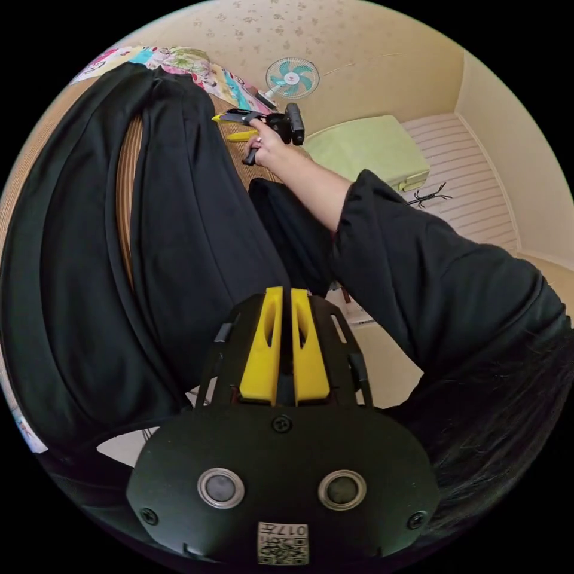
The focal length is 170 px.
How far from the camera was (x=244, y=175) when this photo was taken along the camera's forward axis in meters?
0.369
